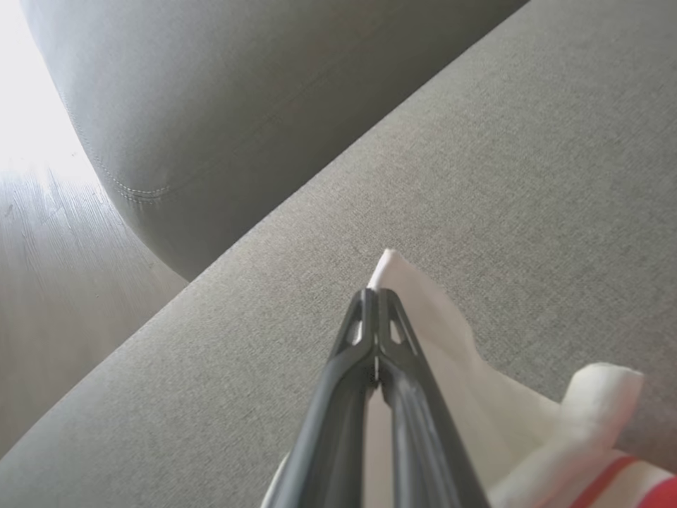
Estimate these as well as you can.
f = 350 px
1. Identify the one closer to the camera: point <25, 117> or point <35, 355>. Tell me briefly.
Point <35, 355> is closer to the camera.
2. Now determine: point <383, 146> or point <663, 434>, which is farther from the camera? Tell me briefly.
Point <383, 146>, it's more distant.
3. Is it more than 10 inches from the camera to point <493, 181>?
no
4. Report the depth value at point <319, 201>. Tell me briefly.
Roughly 7.7 inches.
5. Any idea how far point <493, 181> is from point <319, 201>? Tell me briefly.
About 3.6 inches.
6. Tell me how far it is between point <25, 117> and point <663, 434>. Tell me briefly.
They're about 63.1 inches apart.
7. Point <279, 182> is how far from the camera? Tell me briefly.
Point <279, 182> sits about 11.9 inches away.
